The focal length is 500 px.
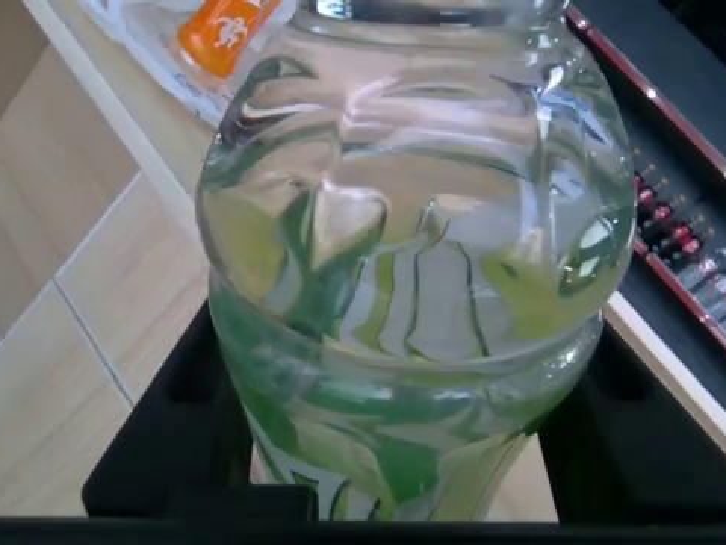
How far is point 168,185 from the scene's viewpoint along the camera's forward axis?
36.1 centimetres

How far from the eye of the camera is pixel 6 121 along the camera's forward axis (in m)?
1.147

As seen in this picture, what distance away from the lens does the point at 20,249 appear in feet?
3.765

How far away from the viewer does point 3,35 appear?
992 mm

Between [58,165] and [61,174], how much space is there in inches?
0.93

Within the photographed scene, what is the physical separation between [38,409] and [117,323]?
12.1cm

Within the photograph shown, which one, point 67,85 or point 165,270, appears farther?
point 67,85

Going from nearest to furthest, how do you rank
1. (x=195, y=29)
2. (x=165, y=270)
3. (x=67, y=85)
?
(x=165, y=270)
(x=195, y=29)
(x=67, y=85)

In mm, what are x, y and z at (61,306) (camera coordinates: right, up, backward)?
(-247, -28, -404)

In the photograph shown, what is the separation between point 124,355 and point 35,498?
0.558 ft

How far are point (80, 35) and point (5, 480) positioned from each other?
1.285ft

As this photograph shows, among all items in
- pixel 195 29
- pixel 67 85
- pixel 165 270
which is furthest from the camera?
pixel 67 85

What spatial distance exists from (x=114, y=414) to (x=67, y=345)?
0.071 metres

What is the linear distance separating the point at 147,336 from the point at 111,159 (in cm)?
81.6

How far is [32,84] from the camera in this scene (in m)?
1.107

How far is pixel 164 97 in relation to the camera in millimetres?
447

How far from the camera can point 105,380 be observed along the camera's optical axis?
38.9cm

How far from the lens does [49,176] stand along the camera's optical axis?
1.115 meters

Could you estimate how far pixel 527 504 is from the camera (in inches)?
17.65

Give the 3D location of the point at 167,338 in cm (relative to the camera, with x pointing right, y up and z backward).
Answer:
(-14.4, -4.8, -36.7)

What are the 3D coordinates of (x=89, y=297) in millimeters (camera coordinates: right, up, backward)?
(-216, -20, -392)

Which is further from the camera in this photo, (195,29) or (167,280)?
(195,29)
